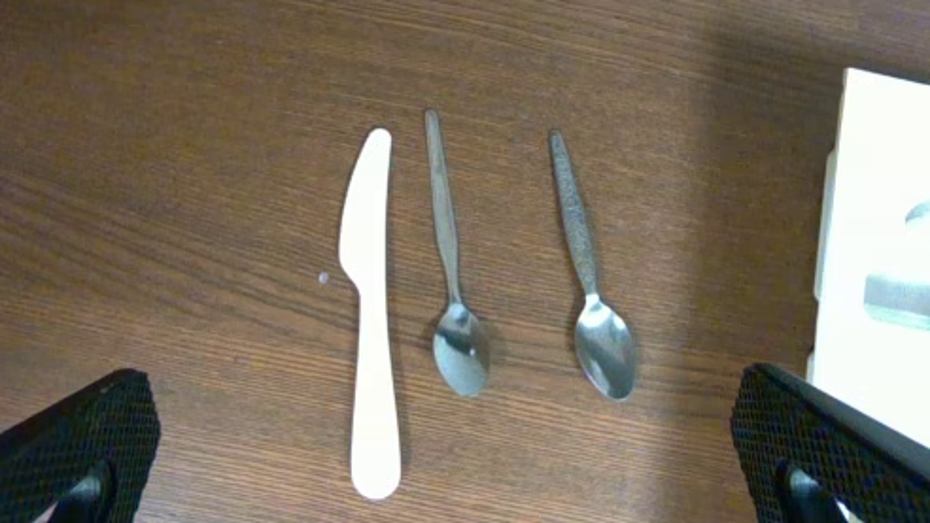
(1) How far is the steel spoon at (605, 344) from the end of the gripper fingers? A rough figure will do.
Solution: Around 22 centimeters.
(2) Teleop check — nudging the hand 30 centimeters forward, would it still be short of the white plastic knife at (361, 231)?
Solution: No.
(3) How far must the arm move sideways so the gripper is aligned with the white plastic knife at (361, 231)? A rough figure will do.
Solution: 4 centimeters to the left.
